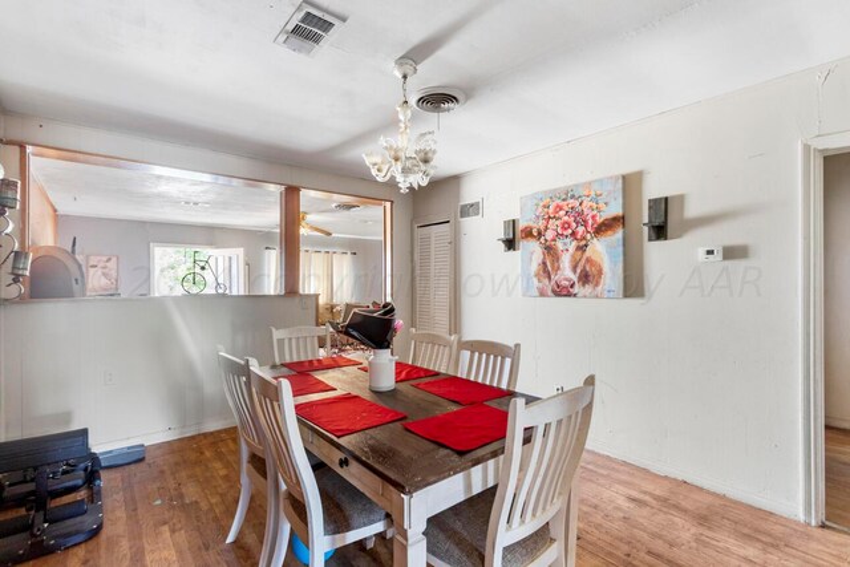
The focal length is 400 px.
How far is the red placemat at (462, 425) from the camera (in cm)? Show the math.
Edge pixels: (418, 436), (507, 411)
True size ≈ 33.7 cm
Size in pixels = sqrt((507 - 418)^2 + (436 - 411)^2) = 92 px
Depth = focal length * true size / size in pixels = 400 * 33.7 / 92 = 146.5 cm
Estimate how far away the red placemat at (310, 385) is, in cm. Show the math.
Edge pixels: (278, 377), (335, 389)
True size ≈ 29.4 cm
Size in pixels = sqrt((335 - 278)^2 + (389 - 377)^2) = 58 px
Depth = focal length * true size / size in pixels = 400 * 29.4 / 58 = 202.8 cm
